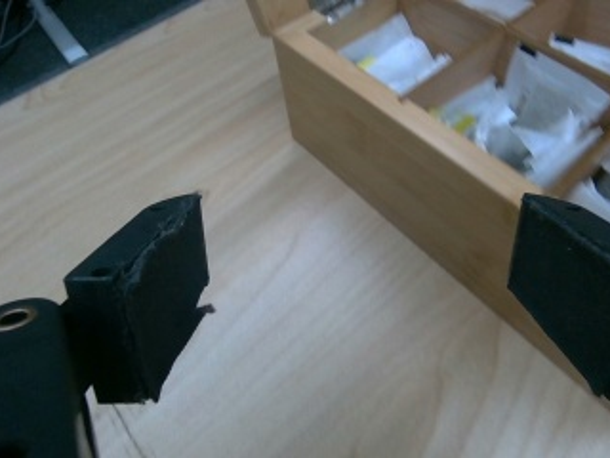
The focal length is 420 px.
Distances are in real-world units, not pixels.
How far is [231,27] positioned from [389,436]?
1.048 ft

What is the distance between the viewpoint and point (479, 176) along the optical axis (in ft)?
0.478

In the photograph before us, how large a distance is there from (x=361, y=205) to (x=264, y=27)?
105 millimetres

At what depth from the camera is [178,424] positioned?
0.609 feet

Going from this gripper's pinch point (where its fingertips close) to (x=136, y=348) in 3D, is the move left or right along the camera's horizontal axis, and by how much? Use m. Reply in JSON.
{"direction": "left", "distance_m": 0.046}

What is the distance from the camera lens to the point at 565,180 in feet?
0.465

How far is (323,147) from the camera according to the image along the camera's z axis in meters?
0.236

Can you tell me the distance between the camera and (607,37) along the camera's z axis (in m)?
0.214

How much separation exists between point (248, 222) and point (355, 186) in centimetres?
6.4

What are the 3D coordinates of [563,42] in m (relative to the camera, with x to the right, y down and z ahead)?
(0.127, -0.091, 0.194)

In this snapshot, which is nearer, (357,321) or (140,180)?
(357,321)

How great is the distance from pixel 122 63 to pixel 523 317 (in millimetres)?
331

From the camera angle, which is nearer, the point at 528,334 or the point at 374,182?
the point at 528,334

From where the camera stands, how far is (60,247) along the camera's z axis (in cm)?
24.5

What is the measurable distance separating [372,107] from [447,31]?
0.270 feet

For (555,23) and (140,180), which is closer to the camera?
(555,23)

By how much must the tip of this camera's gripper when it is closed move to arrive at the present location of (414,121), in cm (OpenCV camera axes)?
(2.7, -4.5, 5.3)

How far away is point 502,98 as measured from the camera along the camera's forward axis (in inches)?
7.73

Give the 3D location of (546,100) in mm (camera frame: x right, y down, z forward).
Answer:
(112, -60, 184)

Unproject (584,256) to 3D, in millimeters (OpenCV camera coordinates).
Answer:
(52, 5, 74)

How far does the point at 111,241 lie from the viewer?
0.081 m

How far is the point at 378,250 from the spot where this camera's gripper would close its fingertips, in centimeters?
10.9

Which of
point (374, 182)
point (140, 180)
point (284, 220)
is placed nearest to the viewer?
point (374, 182)

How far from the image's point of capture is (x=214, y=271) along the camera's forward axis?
0.224 meters

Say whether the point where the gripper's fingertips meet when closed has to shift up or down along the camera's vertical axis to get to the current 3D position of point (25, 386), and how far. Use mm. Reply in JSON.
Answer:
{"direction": "down", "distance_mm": 18}

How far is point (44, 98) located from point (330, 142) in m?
0.236

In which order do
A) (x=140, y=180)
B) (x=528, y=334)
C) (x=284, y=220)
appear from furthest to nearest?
1. (x=140, y=180)
2. (x=284, y=220)
3. (x=528, y=334)
